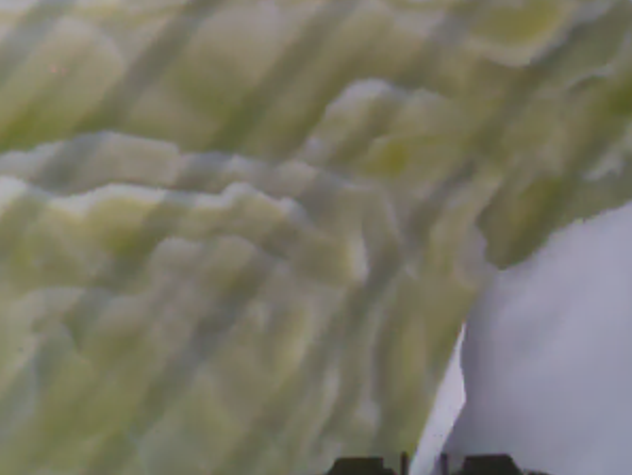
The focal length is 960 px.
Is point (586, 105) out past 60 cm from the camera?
No.
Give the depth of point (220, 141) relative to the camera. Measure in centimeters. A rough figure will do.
Approximately 37 cm.
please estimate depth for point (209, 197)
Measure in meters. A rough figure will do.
Approximately 0.37 m.
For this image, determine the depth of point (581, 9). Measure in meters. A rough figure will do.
Approximately 0.38 m.
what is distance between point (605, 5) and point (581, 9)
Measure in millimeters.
Approximately 11 mm.
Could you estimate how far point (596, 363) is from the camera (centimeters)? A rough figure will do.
Approximately 38 cm.
